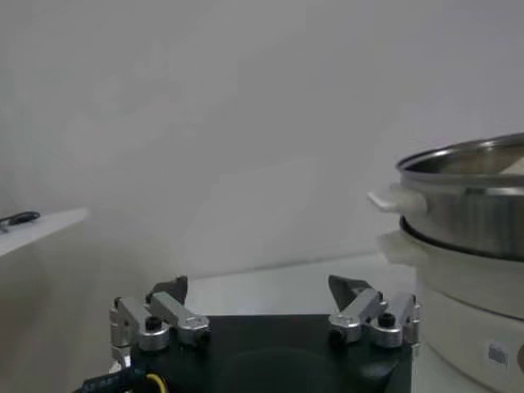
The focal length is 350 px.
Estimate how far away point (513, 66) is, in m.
0.641
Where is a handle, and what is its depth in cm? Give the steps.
Pixel: (398, 200)
Edges: (369, 199), (425, 199)
Size in pixels = 425 - 369 = 56 px
Physical size ~ 5.8 cm
Depth = focal length * physical size / size in pixels = 350 * 5.8 / 56 = 36.2 cm
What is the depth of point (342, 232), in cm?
74.2
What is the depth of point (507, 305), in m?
0.305
